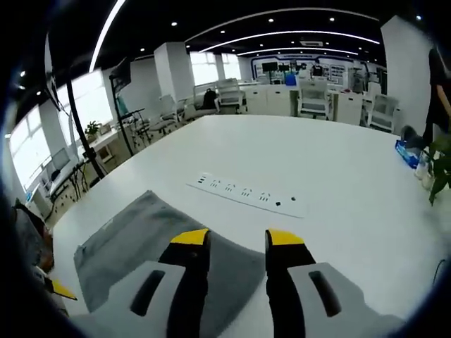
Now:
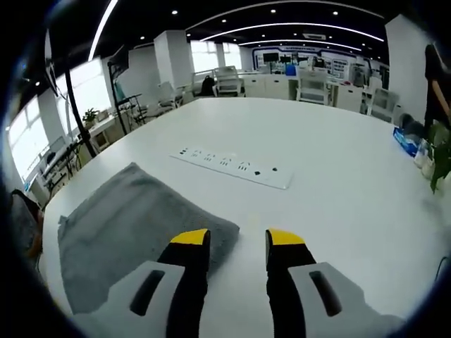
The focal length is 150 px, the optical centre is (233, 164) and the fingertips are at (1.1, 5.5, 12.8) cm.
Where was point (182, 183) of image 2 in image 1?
[206, 215]
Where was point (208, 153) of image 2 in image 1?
[228, 183]
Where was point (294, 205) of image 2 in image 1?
[312, 233]
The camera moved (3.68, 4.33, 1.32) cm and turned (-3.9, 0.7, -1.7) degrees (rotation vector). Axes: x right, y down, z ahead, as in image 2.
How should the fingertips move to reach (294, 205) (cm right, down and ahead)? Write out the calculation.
Match in image 1: (312, 233)
Lens distortion: too large to triangulate
Depth ≈ 19.9 cm
Right of the camera ≈ 8.9 cm
Down from the camera ≈ 6.0 cm
From the fingertips = (right, down, depth) - fingertips = (8.9, 6.0, 19.9) - (1.1, 5.5, 12.8) = (7.8, 0.5, 7.1) cm
If I closed now, would that point be between the fingertips? no
